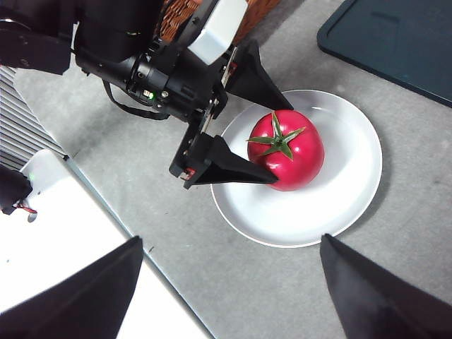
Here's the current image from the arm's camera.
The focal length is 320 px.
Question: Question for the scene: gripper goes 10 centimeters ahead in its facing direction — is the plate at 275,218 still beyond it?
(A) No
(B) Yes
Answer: (B)

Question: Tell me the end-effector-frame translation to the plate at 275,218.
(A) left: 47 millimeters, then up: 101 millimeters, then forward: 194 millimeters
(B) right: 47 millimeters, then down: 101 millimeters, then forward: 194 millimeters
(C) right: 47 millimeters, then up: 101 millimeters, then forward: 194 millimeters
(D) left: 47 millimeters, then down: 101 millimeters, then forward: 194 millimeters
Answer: (B)

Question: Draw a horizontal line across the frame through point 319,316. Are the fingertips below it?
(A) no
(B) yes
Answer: (A)

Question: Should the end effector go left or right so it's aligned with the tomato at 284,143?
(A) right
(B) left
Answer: (A)

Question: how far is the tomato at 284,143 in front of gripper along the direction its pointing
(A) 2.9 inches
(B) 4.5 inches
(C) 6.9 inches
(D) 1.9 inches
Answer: (C)

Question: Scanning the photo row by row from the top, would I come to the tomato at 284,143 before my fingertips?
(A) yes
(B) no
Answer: (A)

